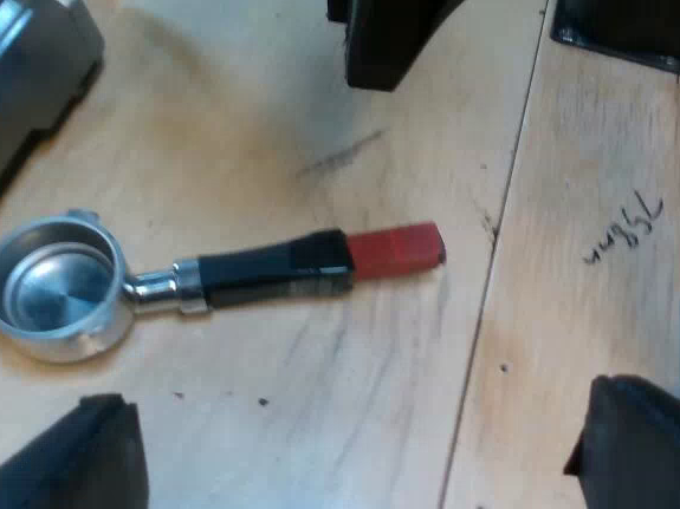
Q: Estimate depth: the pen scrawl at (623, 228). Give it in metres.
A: Roughly 0.395 m.
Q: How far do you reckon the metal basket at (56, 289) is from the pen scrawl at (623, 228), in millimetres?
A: Roughly 292 mm.
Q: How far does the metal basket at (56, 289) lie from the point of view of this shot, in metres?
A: Roughly 0.319 m.
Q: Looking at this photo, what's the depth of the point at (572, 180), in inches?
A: Roughly 16.2 in.
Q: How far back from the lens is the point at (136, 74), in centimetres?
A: Roughly 42.6 cm.
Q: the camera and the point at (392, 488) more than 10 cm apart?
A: Yes.
